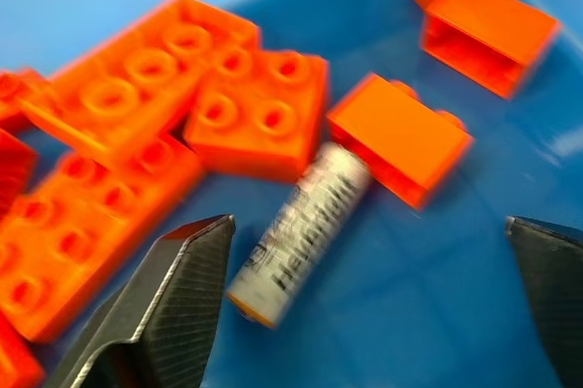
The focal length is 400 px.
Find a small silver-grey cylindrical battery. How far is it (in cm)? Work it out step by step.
Pixel: (334, 182)
Edges: (246, 315), (353, 155)
Span in the image = √((353 − 246)² + (315 − 155)²) = 192 px
True span ≈ 4.7 cm
Depth = focal length × true span ÷ span in the image = 400 × 4.7 ÷ 192 = 9.8 cm
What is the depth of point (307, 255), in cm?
9.4
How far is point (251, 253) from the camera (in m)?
0.105
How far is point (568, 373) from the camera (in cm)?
7.4
